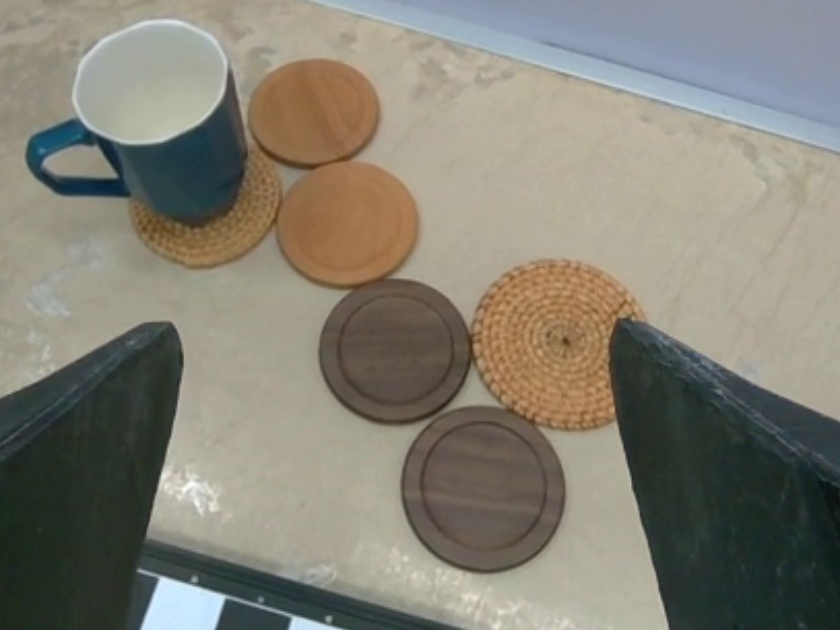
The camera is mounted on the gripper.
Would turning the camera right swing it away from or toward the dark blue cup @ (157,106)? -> away from
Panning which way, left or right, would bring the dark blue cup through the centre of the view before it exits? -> left
